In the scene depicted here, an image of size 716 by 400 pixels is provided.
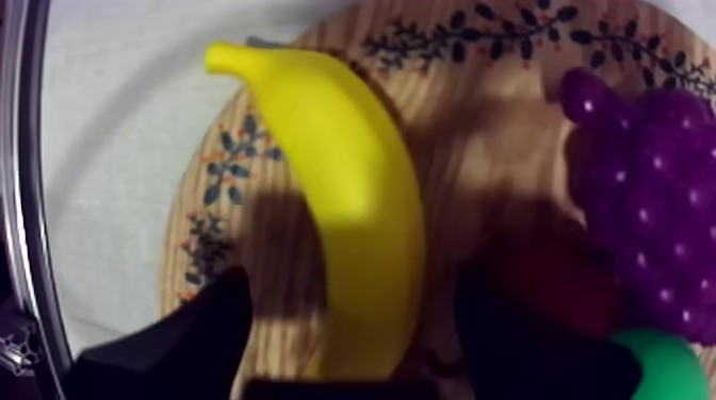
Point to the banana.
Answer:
[352, 202]

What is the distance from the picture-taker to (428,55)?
5.27 inches

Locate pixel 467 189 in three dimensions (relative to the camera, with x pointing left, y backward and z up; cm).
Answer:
(-3.4, -14.3, 0.4)

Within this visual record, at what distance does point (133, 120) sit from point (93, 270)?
84 millimetres

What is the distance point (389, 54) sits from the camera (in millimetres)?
135

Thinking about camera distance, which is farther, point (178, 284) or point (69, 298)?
point (69, 298)

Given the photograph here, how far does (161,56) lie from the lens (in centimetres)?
15.3

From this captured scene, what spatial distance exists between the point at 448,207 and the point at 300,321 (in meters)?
0.073

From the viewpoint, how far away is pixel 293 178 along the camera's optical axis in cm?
14.7

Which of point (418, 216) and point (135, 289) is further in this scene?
point (135, 289)

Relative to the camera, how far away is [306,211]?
150 mm

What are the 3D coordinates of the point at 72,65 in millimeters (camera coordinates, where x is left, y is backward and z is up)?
(150, -161, 69)

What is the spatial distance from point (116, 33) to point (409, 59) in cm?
13.6

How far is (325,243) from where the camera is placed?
12.1 centimetres

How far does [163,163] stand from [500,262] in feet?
0.458

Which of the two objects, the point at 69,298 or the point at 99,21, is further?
the point at 69,298

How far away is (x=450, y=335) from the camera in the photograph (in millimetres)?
153

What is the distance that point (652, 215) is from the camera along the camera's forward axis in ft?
0.316
